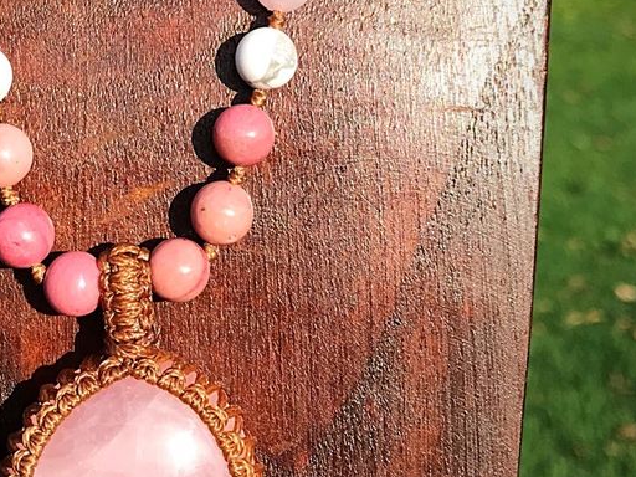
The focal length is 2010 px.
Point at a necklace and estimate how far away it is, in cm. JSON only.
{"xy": [127, 414], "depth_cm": 28.3}
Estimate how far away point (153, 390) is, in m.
0.285
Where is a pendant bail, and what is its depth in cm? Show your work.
Pixel: (127, 301)
Opposite edges: (123, 242), (133, 357)
Span in the image = √((133 − 123)² + (357 − 242)²) = 115 px
True span ≈ 1.6 cm
Depth = focal length × true span ÷ span in the image = 2010 × 1.6 ÷ 115 = 28.0 cm
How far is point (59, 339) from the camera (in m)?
0.294
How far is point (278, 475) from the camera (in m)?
0.293
